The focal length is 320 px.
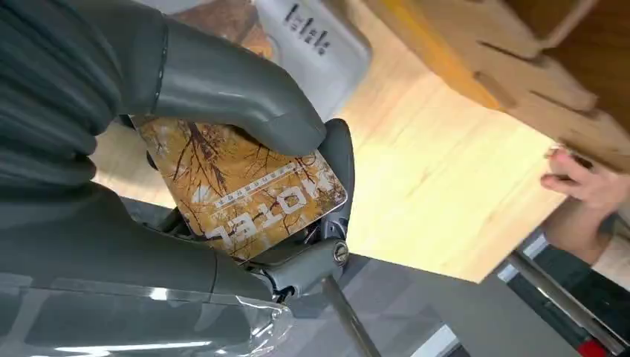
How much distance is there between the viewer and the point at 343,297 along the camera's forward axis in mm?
1773

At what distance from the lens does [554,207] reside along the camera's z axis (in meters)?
0.442

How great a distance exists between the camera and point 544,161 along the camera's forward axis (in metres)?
0.367

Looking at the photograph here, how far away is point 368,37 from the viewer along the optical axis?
208 millimetres
